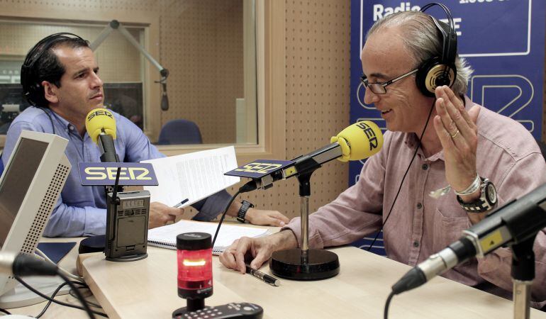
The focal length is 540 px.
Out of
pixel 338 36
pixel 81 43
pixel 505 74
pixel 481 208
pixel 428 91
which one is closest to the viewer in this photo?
pixel 481 208

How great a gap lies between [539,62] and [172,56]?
195 cm

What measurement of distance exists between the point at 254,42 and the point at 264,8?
0.21 metres

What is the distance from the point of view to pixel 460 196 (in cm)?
108

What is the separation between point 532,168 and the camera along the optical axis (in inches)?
48.1

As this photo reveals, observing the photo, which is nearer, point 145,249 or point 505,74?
point 145,249

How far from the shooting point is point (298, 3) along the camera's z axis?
117 inches

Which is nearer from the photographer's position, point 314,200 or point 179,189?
point 179,189

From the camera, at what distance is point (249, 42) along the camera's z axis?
3.13 m

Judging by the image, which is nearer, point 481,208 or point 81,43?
point 481,208

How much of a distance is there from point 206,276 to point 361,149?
495 millimetres

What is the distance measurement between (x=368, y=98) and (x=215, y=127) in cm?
182

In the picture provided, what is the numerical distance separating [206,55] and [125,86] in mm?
527

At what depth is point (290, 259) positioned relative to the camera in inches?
50.3

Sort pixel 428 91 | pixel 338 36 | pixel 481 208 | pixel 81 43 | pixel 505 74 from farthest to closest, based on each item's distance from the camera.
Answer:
pixel 338 36, pixel 505 74, pixel 81 43, pixel 428 91, pixel 481 208

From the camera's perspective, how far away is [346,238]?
60.8 inches

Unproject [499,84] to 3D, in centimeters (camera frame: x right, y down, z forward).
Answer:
(107, -35, 258)

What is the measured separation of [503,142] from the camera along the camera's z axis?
4.24ft

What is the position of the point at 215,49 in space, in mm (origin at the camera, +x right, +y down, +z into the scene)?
(-343, -659, 3273)

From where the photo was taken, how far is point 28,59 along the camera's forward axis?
2.10m

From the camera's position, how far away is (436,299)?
108 cm

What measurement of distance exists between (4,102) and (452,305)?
2.44 metres

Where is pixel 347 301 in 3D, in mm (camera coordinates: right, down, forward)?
(147, 282, 1081)
